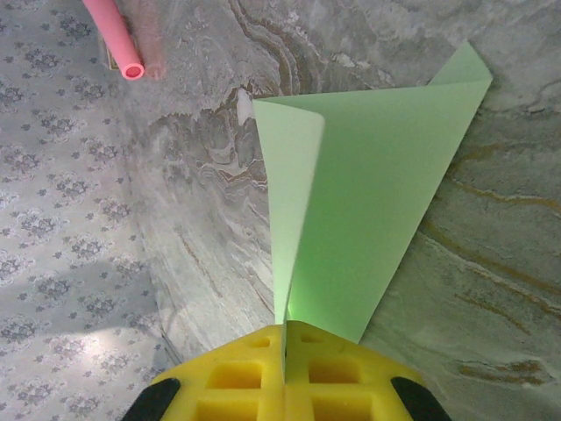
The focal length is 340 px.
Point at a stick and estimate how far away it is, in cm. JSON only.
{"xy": [113, 36], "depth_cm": 33.9}
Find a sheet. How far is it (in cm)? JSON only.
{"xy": [377, 193], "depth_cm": 9.7}
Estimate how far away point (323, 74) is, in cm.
11.9
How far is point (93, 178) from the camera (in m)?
0.644
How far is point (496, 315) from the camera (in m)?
0.084
